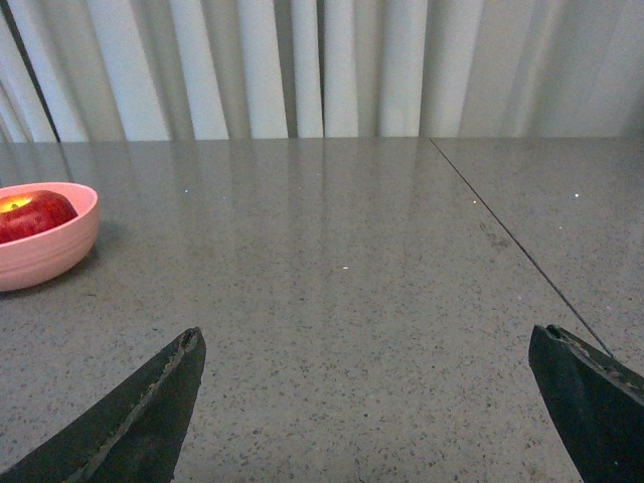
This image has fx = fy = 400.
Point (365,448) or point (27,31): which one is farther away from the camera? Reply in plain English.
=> In terms of distance to the camera, between point (365,448) and point (27,31) the larger belongs to point (27,31).
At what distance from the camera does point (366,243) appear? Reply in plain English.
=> Along the camera's viewing axis, point (366,243) is 38.5 cm out.
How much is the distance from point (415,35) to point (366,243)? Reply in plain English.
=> As the crow flies, point (415,35) to point (366,243) is 42.8 cm.
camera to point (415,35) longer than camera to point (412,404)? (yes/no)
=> yes
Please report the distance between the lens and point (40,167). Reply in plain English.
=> In this image, the depth of point (40,167) is roughly 59.8 cm.
